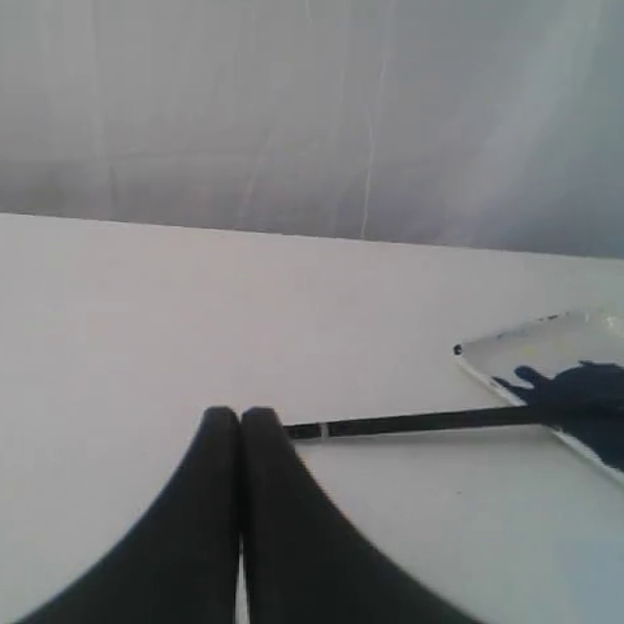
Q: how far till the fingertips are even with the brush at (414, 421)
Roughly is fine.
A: around 0.27 m
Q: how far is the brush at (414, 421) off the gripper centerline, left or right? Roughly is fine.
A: 0.12 m to the right
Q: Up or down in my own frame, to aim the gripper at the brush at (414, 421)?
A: down
